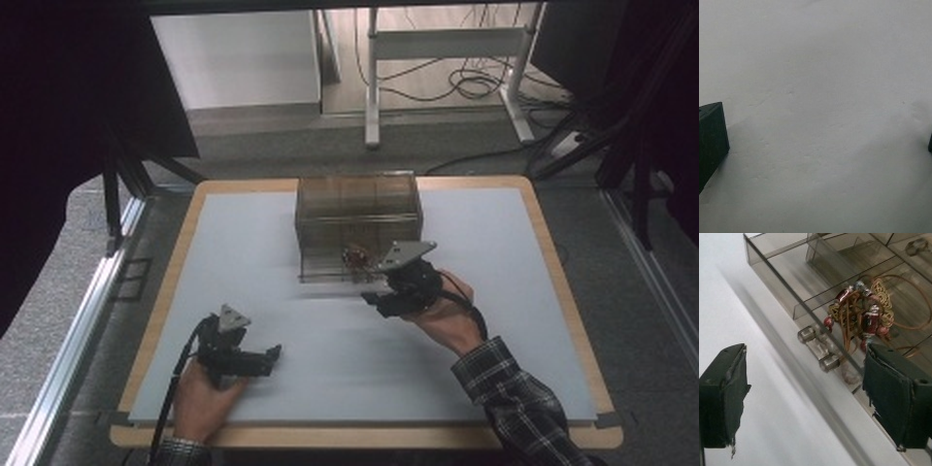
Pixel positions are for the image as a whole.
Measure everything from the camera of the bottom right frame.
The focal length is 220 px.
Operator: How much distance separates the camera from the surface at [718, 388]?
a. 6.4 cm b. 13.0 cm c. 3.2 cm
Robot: a. 6.4 cm
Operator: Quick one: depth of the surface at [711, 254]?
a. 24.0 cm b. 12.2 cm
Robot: a. 24.0 cm
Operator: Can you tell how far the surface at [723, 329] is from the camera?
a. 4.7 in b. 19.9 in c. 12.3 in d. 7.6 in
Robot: d. 7.6 in
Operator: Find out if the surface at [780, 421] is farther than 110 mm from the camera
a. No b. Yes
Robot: b. Yes
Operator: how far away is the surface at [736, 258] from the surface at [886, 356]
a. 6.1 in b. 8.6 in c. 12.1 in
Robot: b. 8.6 in
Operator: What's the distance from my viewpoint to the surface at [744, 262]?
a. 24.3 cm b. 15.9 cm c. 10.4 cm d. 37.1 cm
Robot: a. 24.3 cm
